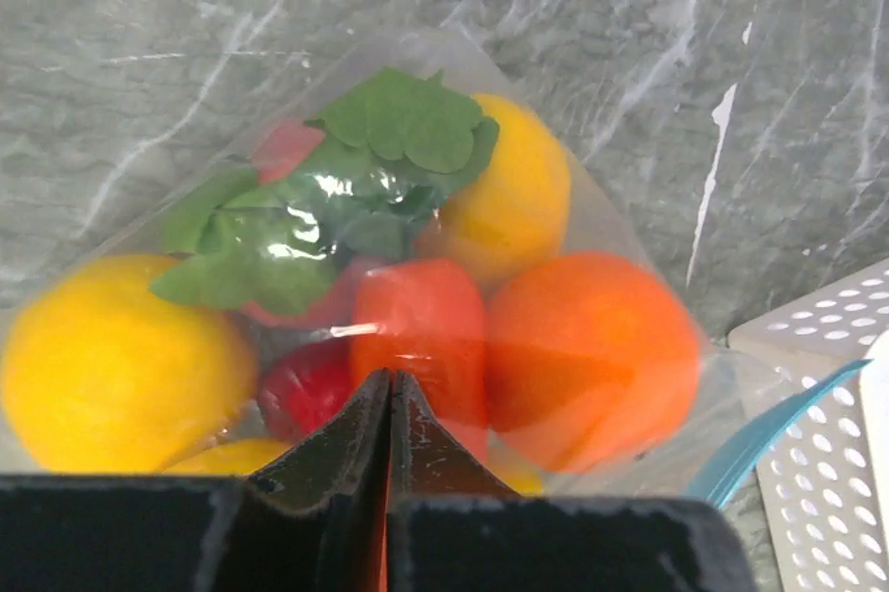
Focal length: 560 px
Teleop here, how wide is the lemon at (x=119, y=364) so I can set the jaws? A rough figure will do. Approximately 65 mm
